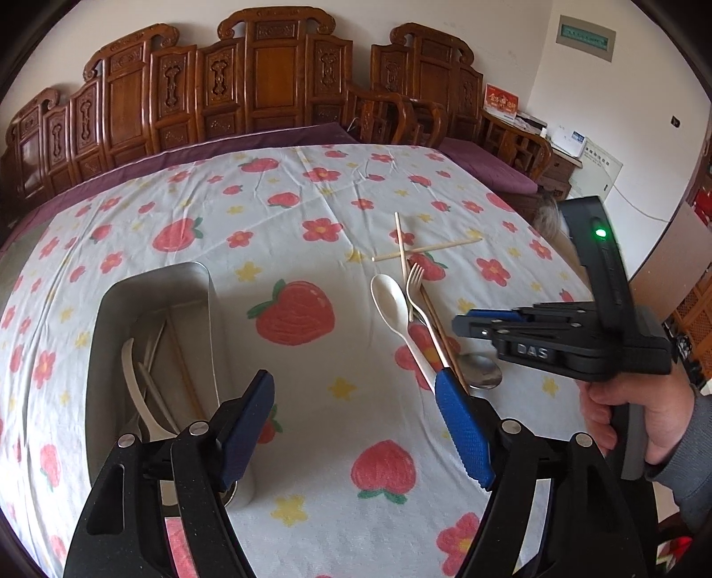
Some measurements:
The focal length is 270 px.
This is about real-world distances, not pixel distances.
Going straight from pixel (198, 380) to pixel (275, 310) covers 103 mm.
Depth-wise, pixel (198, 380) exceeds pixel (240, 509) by 60 mm.
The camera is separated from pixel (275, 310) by 264 mm.
